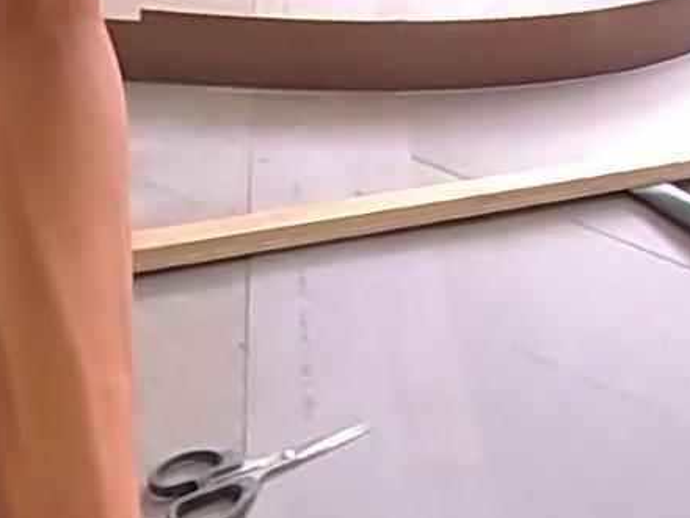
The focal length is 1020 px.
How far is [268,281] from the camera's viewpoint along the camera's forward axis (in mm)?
802

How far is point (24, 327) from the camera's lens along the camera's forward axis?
333mm

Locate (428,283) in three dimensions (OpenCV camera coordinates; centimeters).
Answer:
(6.8, 1.9, 80.9)

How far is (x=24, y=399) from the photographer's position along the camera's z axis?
334 millimetres

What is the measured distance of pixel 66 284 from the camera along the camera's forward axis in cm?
33.6

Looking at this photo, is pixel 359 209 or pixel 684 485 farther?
pixel 359 209

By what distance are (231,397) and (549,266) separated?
305mm

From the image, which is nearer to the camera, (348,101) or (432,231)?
(432,231)

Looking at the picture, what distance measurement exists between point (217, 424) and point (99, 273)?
34.6cm

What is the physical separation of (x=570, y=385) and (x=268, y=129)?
0.50m

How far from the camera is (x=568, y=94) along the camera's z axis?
46.86 inches

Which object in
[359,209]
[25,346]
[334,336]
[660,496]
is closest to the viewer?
[25,346]

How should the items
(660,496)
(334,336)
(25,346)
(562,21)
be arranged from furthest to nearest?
(562,21) → (334,336) → (660,496) → (25,346)

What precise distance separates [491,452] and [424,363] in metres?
0.09

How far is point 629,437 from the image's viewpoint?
26.11 inches

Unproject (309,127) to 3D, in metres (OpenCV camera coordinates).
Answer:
(-0.035, -0.138, 1.073)

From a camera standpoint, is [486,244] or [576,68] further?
[576,68]

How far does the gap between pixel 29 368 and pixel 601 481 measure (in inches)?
15.67

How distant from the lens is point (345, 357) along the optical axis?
71.8cm

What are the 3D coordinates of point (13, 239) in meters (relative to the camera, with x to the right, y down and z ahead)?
(-0.101, -0.007, 0.332)

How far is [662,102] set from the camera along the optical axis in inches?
43.69

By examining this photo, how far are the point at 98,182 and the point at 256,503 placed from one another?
0.31 m

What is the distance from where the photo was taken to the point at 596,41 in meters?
1.23
